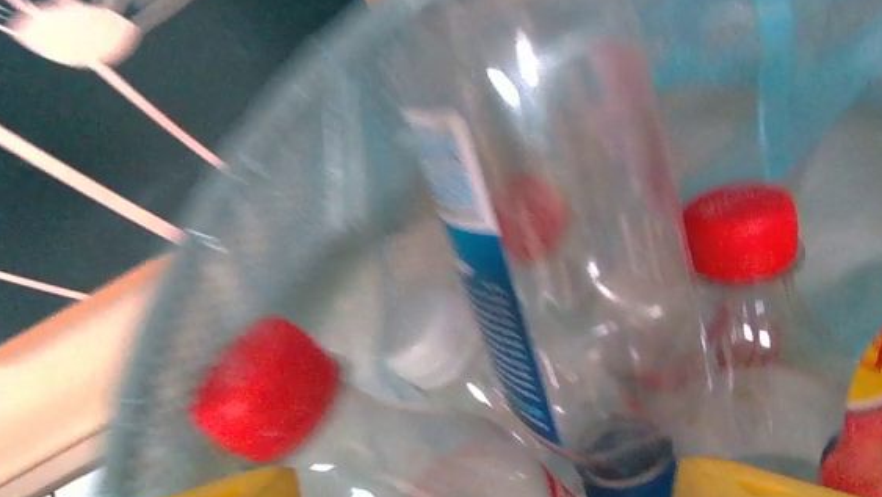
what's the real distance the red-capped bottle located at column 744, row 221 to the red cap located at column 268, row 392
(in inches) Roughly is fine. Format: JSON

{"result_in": 5}

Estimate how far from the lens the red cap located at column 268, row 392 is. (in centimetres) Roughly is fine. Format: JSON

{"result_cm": 13}

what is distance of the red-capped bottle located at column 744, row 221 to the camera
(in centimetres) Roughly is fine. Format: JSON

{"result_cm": 16}

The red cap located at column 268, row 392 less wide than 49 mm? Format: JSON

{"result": true}

